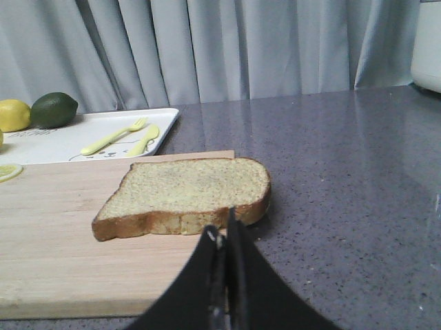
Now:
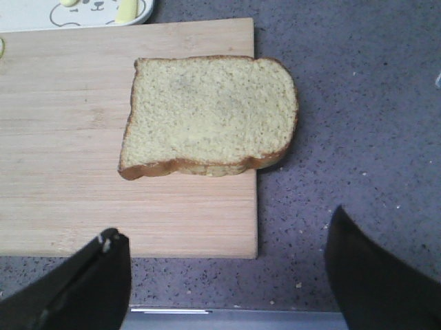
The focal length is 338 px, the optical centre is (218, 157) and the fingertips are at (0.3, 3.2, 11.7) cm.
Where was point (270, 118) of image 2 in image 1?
[244, 186]
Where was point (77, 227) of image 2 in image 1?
[30, 279]
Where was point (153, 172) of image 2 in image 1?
[126, 230]
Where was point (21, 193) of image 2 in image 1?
out of view
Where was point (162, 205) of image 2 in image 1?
[129, 258]
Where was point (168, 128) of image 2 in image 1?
[149, 195]
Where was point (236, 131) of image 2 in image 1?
[212, 194]
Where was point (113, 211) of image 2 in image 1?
[74, 265]
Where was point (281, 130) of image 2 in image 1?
[254, 193]
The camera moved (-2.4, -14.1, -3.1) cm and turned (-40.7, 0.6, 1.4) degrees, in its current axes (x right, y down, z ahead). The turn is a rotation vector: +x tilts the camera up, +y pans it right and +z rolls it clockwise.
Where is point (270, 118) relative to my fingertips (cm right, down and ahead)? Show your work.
Match in image 1: (244, 186)
Lens distortion: small
Corrected for the turn = (244, 186) rotated by (40.7, -0.6, -1.4) degrees = (243, -87)
Shift in y = -87 - 118 = -205 px
Pixels from centre = -87 - 157 = -244 px
Depth = (focal length * move down - pixels from centre * move ahead) / shift = (338 * (-14.1) - (-244) * (-3.1)) / (-205) = (-4765.8 - 756.4) / (-205) = -5522.2 / (-205) = 26.9 cm
Right of the camera = (x - centre x) * depth / focal length = (270 - 218) * 26.9 / 338 = 4.1 cm
Down from the camera = (y - centre y) * depth / focal length = (118 - 157) * 26.9 / 338 = -3.1 cm
From the fingertips = (right, down, depth) - fingertips = (4.1, -3.1, 26.9) - (0.3, 3.2, 11.7) = (3.8, -6.3, 15.2) cm
Between the fingers? no
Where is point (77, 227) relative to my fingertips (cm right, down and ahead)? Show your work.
Match in image 1: (30, 279)
Lens distortion: small
Corrected for the turn = (30, 279) rotated by (40.7, -0.6, -1.4) degrees = (25, 33)
Shift in y = 33 - 227 = -194 px
Pixels from centre = 33 - 157 = -124 px
Depth = (focal length * move down - pixels from centre * move ahead) / shift = (338 * (-14.1) - (-124) * (-3.1)) / (-194) = (-4765.8 - 384.4) / (-194) = -5150.2 / (-194) = 26.5 cm
Right of the camera ≈ -10.9 cm
Down from the camera ≈ 5.5 cm
From the fingertips = (right, down, depth) - fingertips = (-10.9, 5.5, 26.5) - (0.3, 3.2, 11.7) = (-11.2, 2.3, 14.8) cm
Between the fingers? no
